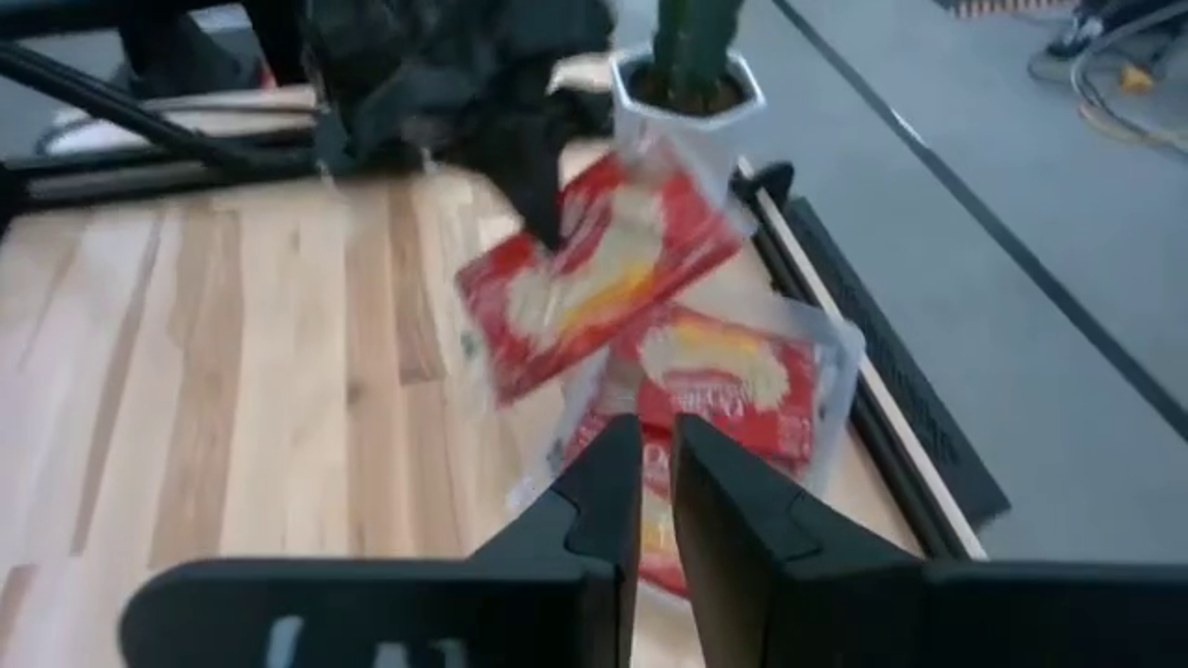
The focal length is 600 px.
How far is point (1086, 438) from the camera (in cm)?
158.5
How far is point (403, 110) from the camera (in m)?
0.29
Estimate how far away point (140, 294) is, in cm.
55.3
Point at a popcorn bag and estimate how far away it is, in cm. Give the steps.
Pixel: (550, 305)
Edge pixels: (477, 338), (695, 187)
Apparent span = sqrt((695 - 477)^2 + (338 - 187)^2) = 265 px
Actual span ≈ 15.3 cm
Depth = focal length * actual span / apparent span = 600 * 15.3 / 265 = 34.6 cm
